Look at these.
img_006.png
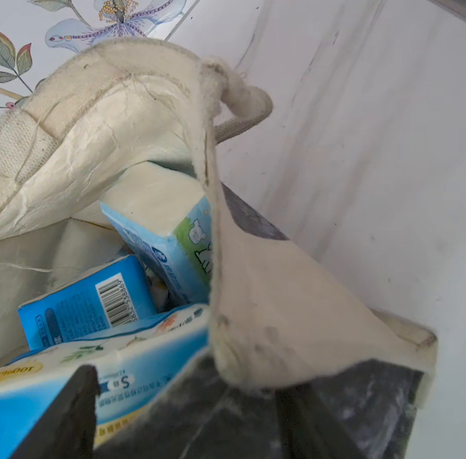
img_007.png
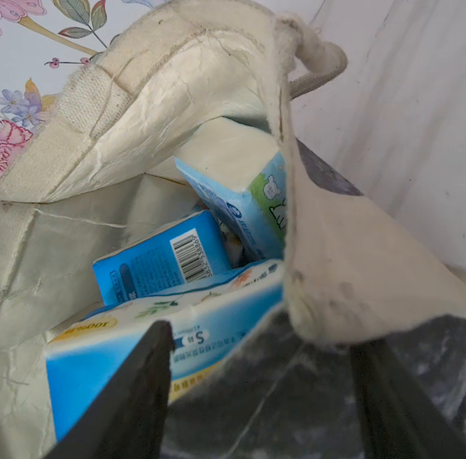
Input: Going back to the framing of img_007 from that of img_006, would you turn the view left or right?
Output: left
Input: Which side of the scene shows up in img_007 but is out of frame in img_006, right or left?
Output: left
